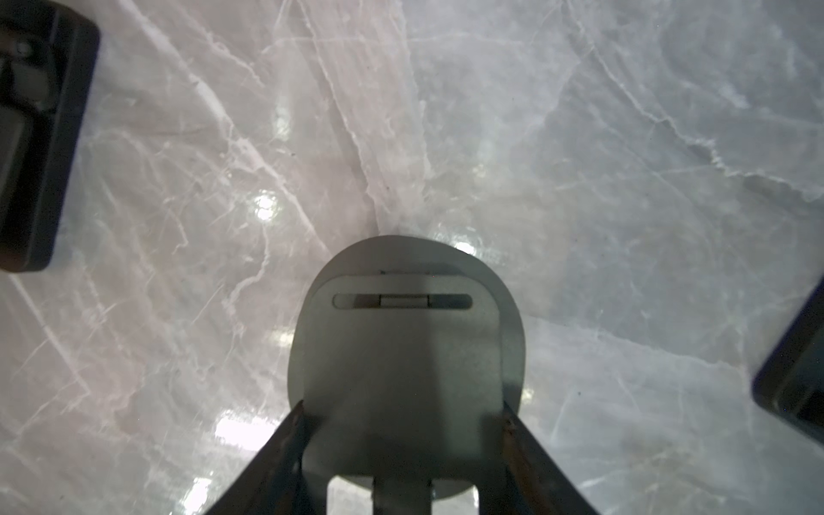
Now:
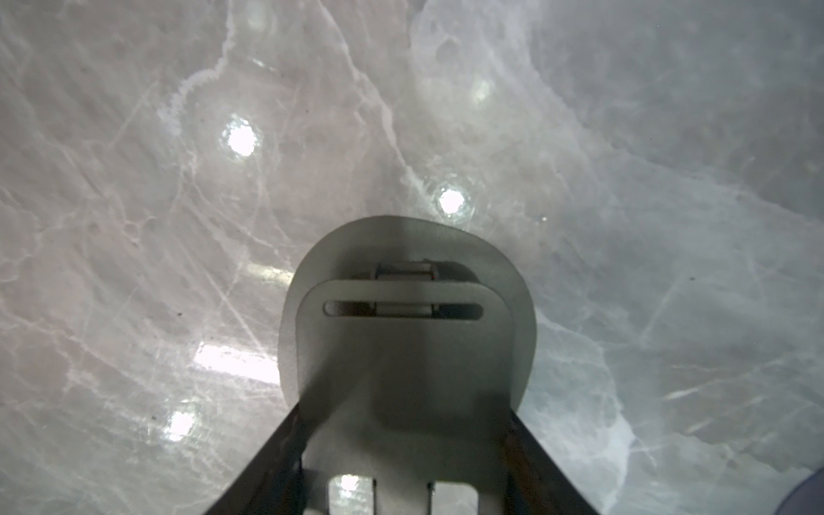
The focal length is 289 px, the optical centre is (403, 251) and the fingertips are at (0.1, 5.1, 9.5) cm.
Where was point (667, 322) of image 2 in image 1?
[568, 426]
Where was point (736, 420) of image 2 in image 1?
[641, 504]
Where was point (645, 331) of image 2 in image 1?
[553, 433]
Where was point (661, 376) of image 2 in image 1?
[573, 468]
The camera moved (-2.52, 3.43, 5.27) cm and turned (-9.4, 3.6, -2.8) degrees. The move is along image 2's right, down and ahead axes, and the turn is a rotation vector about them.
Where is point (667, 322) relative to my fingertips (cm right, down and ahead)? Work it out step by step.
Same point in image 1: (568, 426)
Lens distortion: small
With the camera's turn undone = (568, 426) rotated by (9.4, -3.6, 2.8) degrees = (526, 369)
Disparity in x = 526 - 667 = -141 px
Pixels from centre = 526 - 403 = 123 px
Depth = (focal length · move right - pixels from centre · move ahead) / disparity = (289 · (-2.52) - 123 · 5.27) / (-141) = (-728.28 - 648.21) / (-141) = -1376.49 / (-141) = 9.8 cm
Right of the camera = (x - centre x) · depth / focal length = (667 - 403) · 9.8 / 289 = 9.0 cm
Down from the camera = (y - centre y) · depth / focal length = (322 - 251) · 9.8 / 289 = 2.4 cm
Offset = (right, down, depth) - fingertips = (9.0, 2.4, 9.8) - (0.1, 5.1, 9.5) = (8.9, -2.7, 0.3) cm
Between the fingers? no
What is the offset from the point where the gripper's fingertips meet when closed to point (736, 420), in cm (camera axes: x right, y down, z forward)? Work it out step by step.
Same point in image 1: (641, 504)
Lens distortion: small
With the camera's turn undone = (641, 504) rotated by (9.4, -3.6, 2.8) degrees = (578, 431)
Disparity in x = 578 - 736 = -158 px
Pixels from centre = 578 - 403 = 175 px
Depth = (focal length · move right - pixels from centre · move ahead) / disparity = (289 · (-2.52) - 175 · 5.27) / (-158) = (-728.28 - 922.25) / (-158) = -1650.53 / (-158) = 10.4 cm
Right of the camera ≈ 12.0 cm
Down from the camera ≈ 5.7 cm
Offset = (right, down, depth) - fingertips = (12.0, 5.7, 10.4) - (0.1, 5.1, 9.5) = (11.9, 0.6, 0.9) cm
Between the fingers? no
